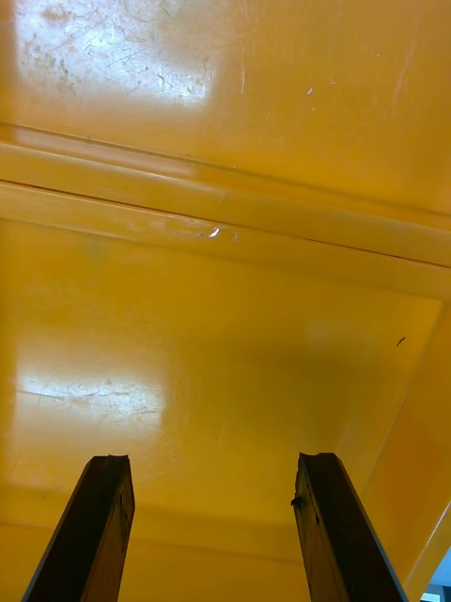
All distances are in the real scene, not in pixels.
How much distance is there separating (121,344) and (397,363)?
187 mm

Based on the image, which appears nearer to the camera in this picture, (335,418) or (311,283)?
(311,283)

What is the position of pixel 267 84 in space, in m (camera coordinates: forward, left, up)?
(0.193, -0.027, 0.110)

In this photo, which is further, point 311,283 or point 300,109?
point 311,283

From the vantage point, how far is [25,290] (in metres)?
0.23

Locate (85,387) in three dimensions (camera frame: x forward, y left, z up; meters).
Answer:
(0.257, 0.092, -0.066)

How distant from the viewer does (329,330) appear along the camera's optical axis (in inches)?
9.53

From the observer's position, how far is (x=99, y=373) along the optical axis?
0.831ft

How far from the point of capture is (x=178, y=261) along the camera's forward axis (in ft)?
0.74

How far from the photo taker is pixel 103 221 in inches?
6.08

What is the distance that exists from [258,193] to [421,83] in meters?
0.12

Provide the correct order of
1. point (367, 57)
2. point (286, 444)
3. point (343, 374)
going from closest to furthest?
point (367, 57), point (343, 374), point (286, 444)

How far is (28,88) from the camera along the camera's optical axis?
0.19 metres

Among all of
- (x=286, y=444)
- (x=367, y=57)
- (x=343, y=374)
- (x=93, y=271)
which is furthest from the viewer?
(x=286, y=444)

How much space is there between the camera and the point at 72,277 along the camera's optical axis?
0.753ft

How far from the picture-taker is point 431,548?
21.8 cm

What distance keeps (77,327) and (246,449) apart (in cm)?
15.1

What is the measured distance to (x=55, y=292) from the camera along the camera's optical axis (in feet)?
0.77

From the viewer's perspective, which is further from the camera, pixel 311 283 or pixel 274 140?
pixel 311 283

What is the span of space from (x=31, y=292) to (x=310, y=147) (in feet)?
0.62

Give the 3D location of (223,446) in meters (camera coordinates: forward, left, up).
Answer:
(0.274, -0.005, -0.115)

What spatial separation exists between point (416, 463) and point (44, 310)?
25.9 cm
